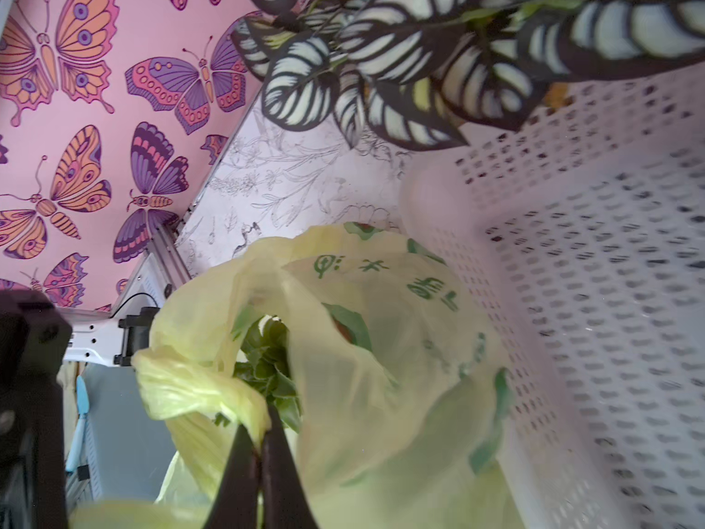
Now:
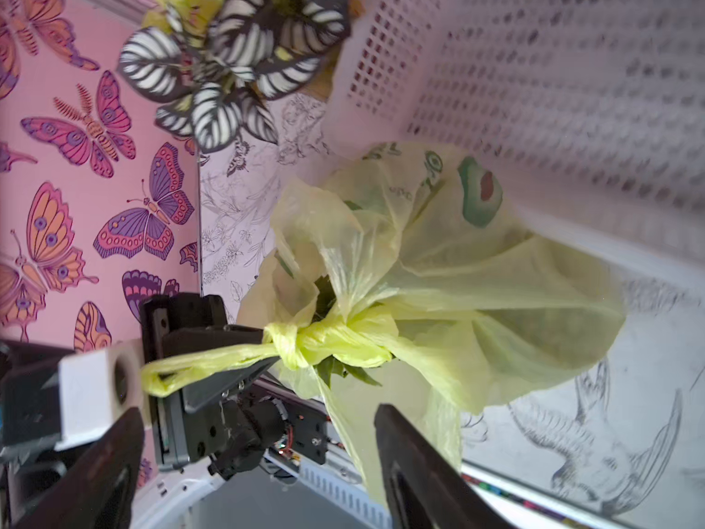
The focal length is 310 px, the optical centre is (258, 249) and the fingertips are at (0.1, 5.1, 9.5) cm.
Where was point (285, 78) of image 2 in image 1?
[404, 126]
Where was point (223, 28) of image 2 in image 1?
[372, 14]
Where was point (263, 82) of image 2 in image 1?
[375, 104]
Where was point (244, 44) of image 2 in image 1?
[385, 49]
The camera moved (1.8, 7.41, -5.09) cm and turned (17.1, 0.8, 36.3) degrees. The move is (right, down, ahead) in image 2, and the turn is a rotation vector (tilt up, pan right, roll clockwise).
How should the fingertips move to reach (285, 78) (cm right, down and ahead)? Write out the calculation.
In image 1: (404, 126)
Lens distortion: small, but non-square pixels can throw off triangulation
Estimated depth ≈ 24.0 cm
Right of the camera ≈ 2.1 cm
Down from the camera ≈ -12.3 cm
From the fingertips = (right, down, depth) − fingertips = (2.1, -12.3, 24.0) − (0.1, 5.1, 9.5) = (2.0, -17.4, 14.5) cm
Between the fingers? no
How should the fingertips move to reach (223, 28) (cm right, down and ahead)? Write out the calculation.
In image 1: (372, 14)
Lens distortion: small, but non-square pixels can throw off triangulation
Estimated depth ≈ 20.7 cm
Right of the camera ≈ -2.3 cm
Down from the camera ≈ -13.8 cm
From the fingertips = (right, down, depth) − fingertips = (-2.3, -13.8, 20.7) − (0.1, 5.1, 9.5) = (-2.4, -18.9, 11.2) cm
Between the fingers? no
